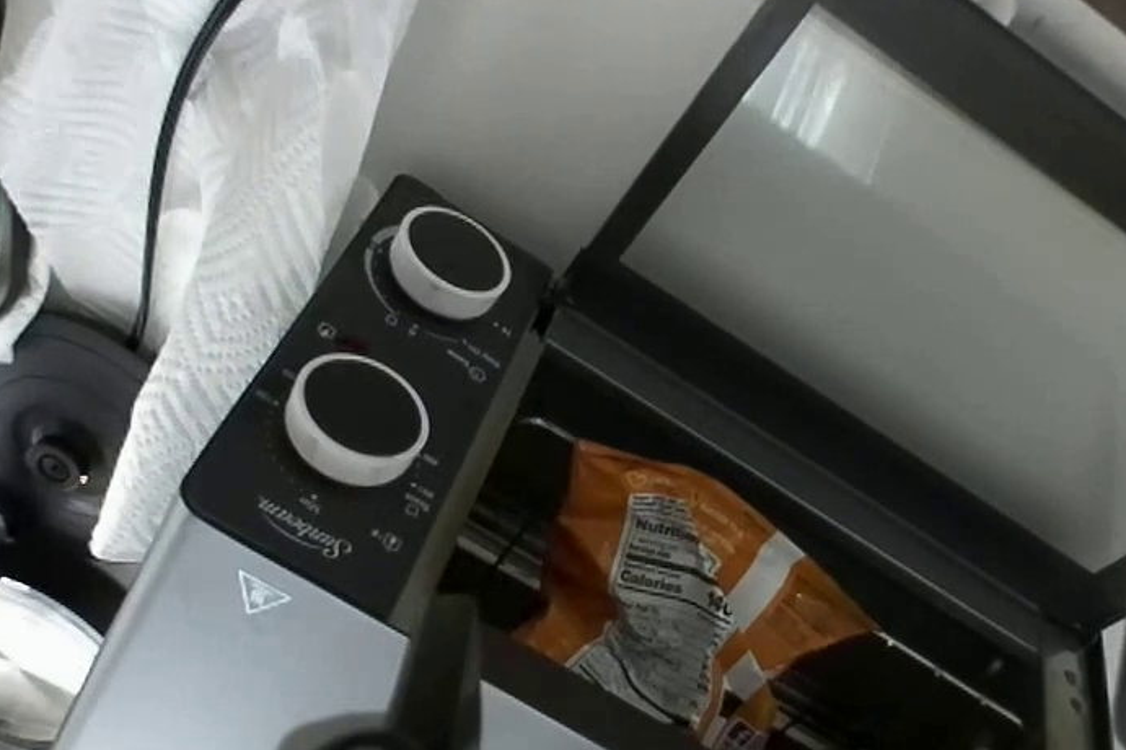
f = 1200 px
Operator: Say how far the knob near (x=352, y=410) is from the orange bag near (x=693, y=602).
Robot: 13.9 centimeters.
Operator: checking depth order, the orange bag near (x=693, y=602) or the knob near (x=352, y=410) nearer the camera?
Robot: The knob.
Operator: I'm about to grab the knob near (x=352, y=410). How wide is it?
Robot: 4.2 centimeters.
